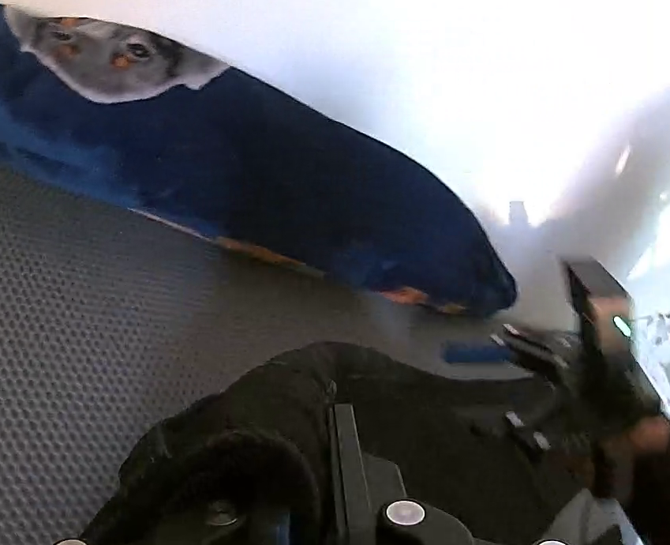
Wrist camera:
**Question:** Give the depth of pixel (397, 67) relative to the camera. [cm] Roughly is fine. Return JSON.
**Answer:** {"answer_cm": 40}

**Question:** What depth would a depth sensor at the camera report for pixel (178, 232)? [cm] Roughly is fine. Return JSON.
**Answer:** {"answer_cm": 33}

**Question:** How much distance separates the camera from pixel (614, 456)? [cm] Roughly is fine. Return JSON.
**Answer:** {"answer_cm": 29}

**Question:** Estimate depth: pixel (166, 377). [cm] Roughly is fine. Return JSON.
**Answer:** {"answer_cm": 25}

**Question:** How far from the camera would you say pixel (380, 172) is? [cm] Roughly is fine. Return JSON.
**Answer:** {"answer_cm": 41}

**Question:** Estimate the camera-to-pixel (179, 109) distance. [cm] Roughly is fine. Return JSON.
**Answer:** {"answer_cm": 27}

